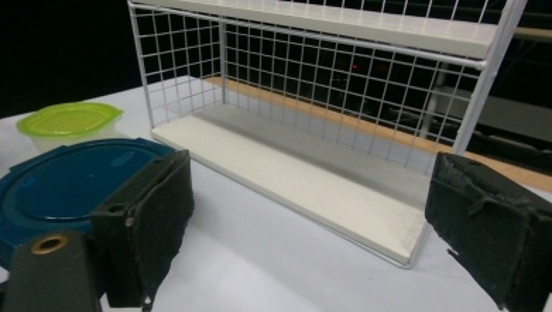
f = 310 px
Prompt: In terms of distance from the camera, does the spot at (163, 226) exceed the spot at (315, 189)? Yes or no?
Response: no

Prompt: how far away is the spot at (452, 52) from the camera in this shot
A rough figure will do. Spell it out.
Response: twenty centimetres

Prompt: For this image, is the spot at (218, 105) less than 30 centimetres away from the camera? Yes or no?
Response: no

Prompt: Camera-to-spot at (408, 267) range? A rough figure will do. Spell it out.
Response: twenty-eight centimetres

